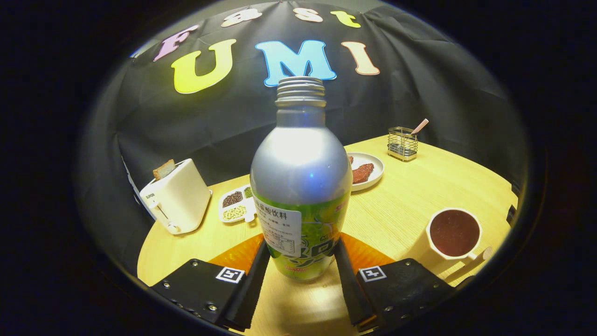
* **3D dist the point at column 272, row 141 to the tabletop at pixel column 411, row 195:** 0.269 meters
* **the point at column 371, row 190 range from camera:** 0.274 meters
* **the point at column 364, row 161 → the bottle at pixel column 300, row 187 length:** 0.348 meters
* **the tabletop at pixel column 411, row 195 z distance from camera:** 0.227 meters
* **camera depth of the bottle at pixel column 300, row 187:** 0.069 meters
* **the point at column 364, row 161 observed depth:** 0.376 meters
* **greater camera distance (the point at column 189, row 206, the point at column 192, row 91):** the point at column 192, row 91
